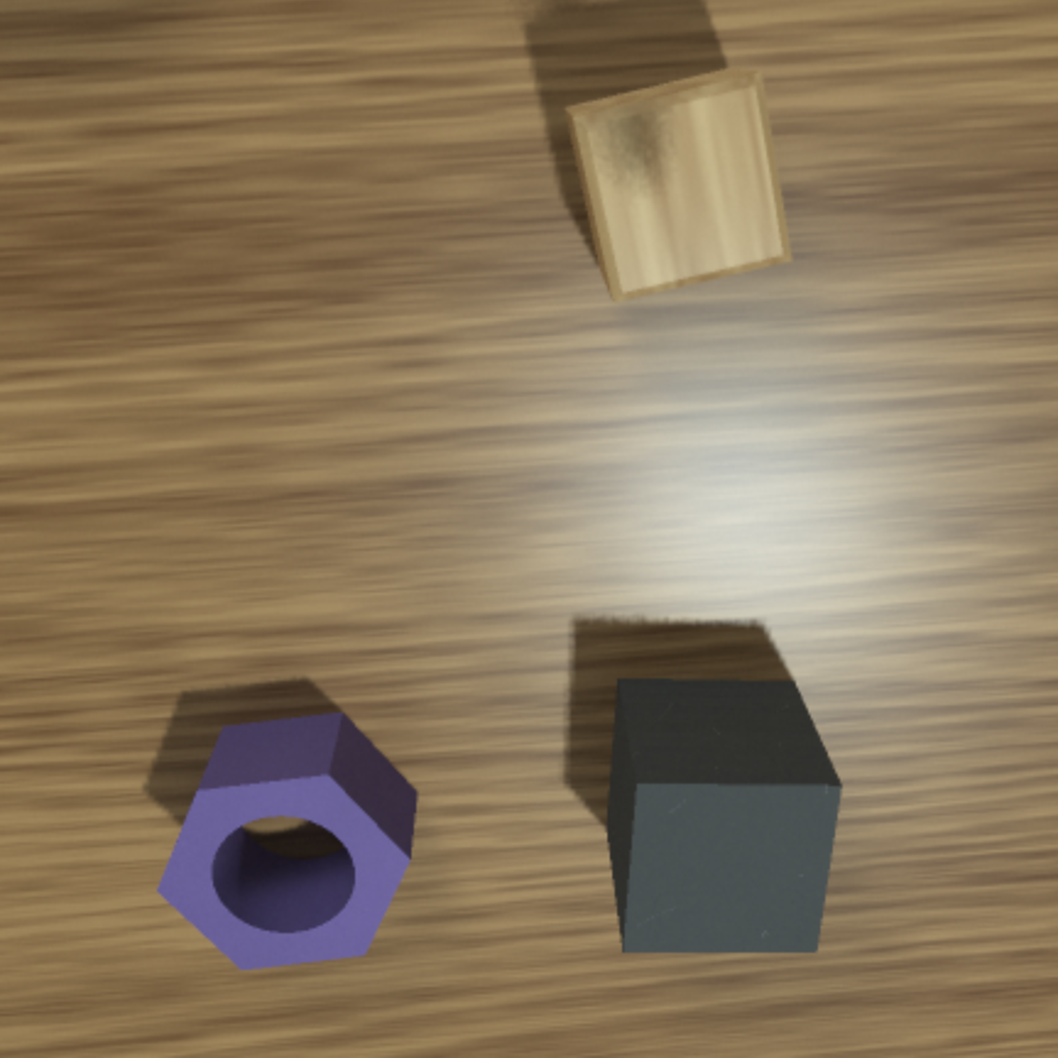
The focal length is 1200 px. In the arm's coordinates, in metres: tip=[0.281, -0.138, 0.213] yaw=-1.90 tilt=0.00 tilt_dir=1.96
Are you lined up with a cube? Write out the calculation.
Cube: at (682, 182)
Spot straight below the gripper: (516, 431)
Gap right in the picture ≈ 0.024 m
Gap up in the picture ≈ 0.044 m
Picture right, in the arm's axes = (cos(yaw), sin(yaw)) = (cos(-1.90), sin(-1.90)) = (-0.323, -0.946)
Picture up, in the arm's axes = (-sin(yaw), cos(yaw)) = (0.946, -0.323)
Move = gap right × picture right + gap up × picture up = 0.024 × (-0.323, -0.946) + 0.044 × (0.946, -0.323) = (0.034, -0.037) m
Target = tip + move = (0.281, -0.138) + (0.034, -0.037) = (0.315, -0.175) m
Length of the move = √(0.034² + (-0.037)²) = 0.050 m
Lined up (within 0.02 m)? 0.050 ≥ 0.02, so no
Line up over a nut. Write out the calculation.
Nut: at (280, 890)
Spot straight below the gripper: (516, 431)
Gap right in the picture ≈ -0.048 m
Gap up in the picture ≈ -0.085 m
Picture right, in the arm's axes = (cos(yaw), sin(yaw)) = (cos(-1.90), sin(-1.90)) = (-0.323, -0.946)
Picture up, in the arm's axes = (-sin(yaw), cos(yaw)) = (0.946, -0.323)
Move = gap right × picture right + gap up × picture up = -0.048 × (-0.323, -0.946) + (-0.085) × (0.946, -0.323) = (-0.065, 0.073) m
Target = tip + move = (0.281, -0.138) + (-0.065, 0.073) = (0.216, -0.065) m
Length of the move = √((-0.065)² + 0.073²) = 0.098 m
Lined up before moving (within 0.02 m)? 0.098 ≥ 0.02, so no
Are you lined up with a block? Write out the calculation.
Block: at (718, 816)
Spot straight below the gripper: (516, 431)
Gap right in the picture ≈ 0.030 m
Gap up in the picture ≈ -0.056 m
Picture right, in the arm's axes = (cos(yaw), sin(yaw)) = (cos(-1.90), sin(-1.90)) = (-0.323, -0.946)
Picture up, in the arm's axes = (-sin(yaw), cos(yaw)) = (0.946, -0.323)
Move = gap right × picture right + gap up × picture up = 0.030 × (-0.323, -0.946) + (-0.056) × (0.946, -0.323) = (-0.063, -0.010) m
Target = tip + move = (0.281, -0.138) + (-0.063, -0.010) = (0.218, -0.148) m
Length of the move = √((-0.063)² + (-0.010)²) = 0.064 m
Lined up (within 0.02 m)? 0.064 ≥ 0.02, so no
